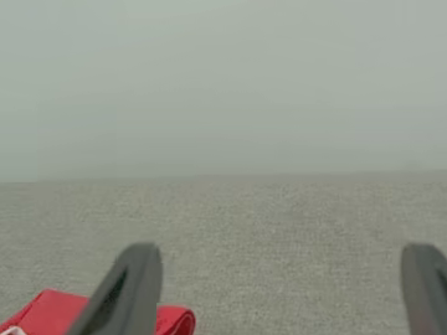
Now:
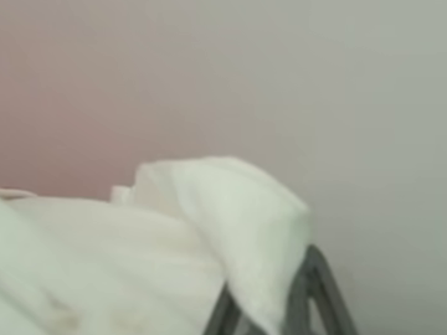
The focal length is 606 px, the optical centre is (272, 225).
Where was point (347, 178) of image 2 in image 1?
[445, 80]
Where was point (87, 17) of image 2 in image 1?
out of view
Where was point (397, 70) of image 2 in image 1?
out of view
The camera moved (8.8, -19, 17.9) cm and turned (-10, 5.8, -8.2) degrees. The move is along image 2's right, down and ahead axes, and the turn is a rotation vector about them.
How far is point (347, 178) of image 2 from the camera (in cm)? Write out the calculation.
Match in image 1: (445, 80)
Lens distortion: small
With the camera's turn undone = (445, 80) rotated by (10, -5.8, 8.2) degrees = (415, -9)
Shift in y = -9 − 178 = -187 px
Pixels from centre = -9 − 225 = -234 px
Depth = (focal length × move down − pixels from centre × move ahead) ÷ shift = (606 × (-19) − (-234) × 17.9) ÷ (-187) = (-11514 − (-4188.6)) ÷ (-187) = -7325.4 ÷ (-187) = 39.2 cm
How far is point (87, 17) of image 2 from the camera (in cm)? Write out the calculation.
Match in image 1: out of view, so can't triangulate
Depth by eye ≈ 34.0 cm
